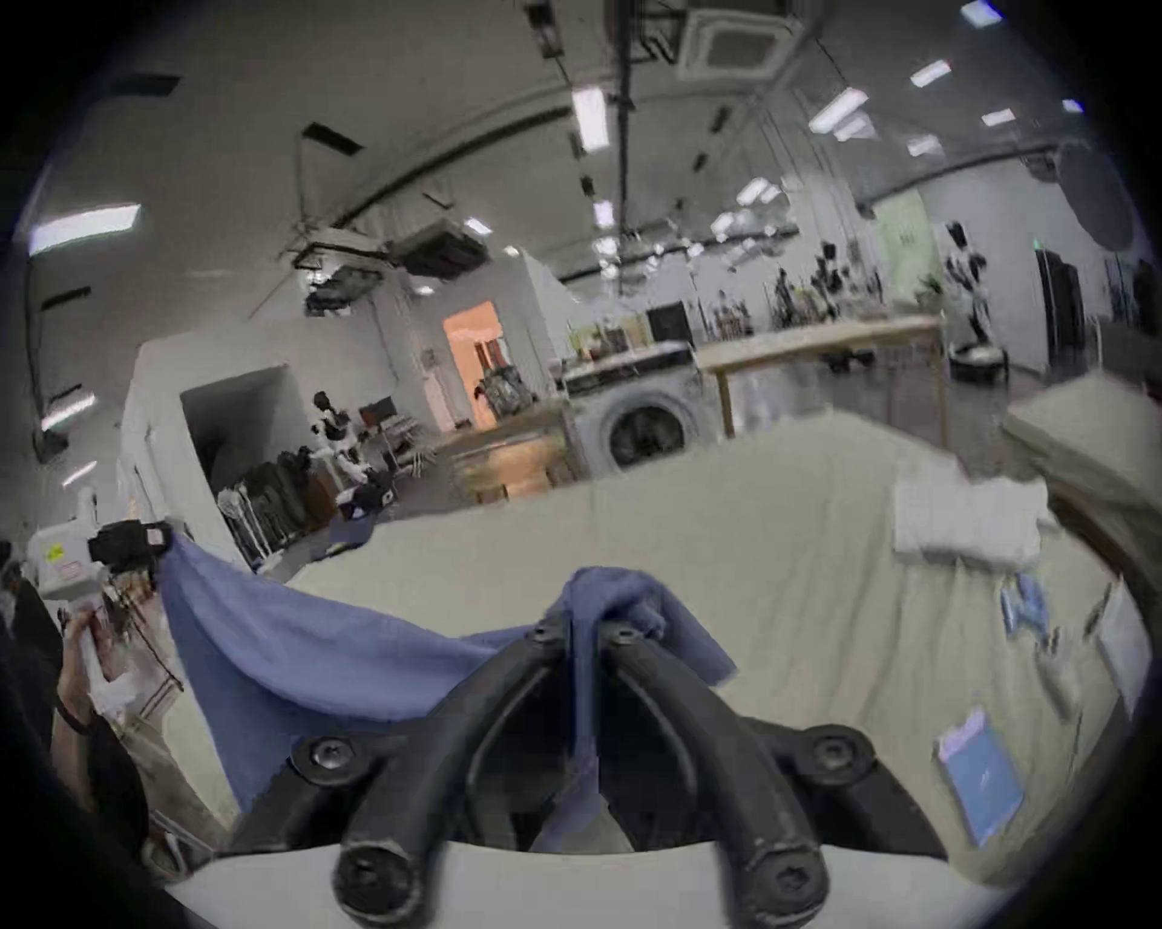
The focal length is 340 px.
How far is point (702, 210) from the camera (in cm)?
621.2
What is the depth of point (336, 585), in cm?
81.3
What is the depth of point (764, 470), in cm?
76.3
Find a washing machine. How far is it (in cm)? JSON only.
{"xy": [639, 404], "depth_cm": 150.5}
